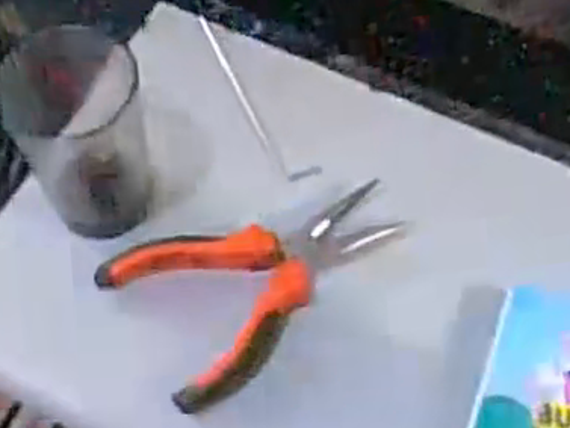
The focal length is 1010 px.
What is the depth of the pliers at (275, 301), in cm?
50.8
